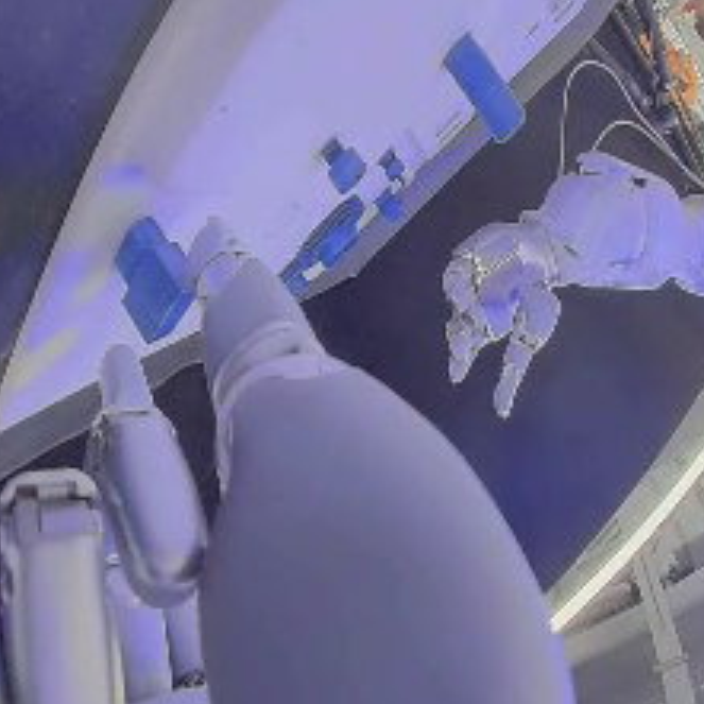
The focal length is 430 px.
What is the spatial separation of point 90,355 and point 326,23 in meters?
0.141

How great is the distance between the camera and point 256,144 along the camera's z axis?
11.2 centimetres

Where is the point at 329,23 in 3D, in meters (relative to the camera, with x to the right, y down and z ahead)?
(-0.002, -0.061, 0.092)

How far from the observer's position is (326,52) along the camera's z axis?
0.101 metres

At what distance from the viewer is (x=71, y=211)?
0.300 ft

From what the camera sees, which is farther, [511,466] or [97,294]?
[511,466]

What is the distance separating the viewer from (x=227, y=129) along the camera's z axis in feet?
0.310

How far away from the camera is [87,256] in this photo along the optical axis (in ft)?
0.346

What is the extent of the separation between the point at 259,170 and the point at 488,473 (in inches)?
53.77

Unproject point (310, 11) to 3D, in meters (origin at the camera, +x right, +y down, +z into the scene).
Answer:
(-0.006, -0.058, 0.082)

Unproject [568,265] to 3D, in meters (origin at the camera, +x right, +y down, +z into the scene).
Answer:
(0.204, -0.067, 0.388)

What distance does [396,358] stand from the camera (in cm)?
121.9

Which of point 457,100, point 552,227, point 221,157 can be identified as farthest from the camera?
point 552,227

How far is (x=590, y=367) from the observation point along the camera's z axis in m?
1.335

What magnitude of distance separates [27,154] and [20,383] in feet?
0.290

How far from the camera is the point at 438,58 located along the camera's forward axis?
0.541 ft

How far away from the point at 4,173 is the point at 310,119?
85mm

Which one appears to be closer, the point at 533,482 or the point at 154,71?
the point at 154,71

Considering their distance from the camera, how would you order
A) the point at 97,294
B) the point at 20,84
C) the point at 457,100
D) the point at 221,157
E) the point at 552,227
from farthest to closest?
1. the point at 552,227
2. the point at 457,100
3. the point at 97,294
4. the point at 221,157
5. the point at 20,84

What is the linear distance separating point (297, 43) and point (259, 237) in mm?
134

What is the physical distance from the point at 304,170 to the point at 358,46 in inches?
1.98

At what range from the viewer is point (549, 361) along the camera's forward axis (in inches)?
52.10

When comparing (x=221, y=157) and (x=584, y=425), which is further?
(x=584, y=425)
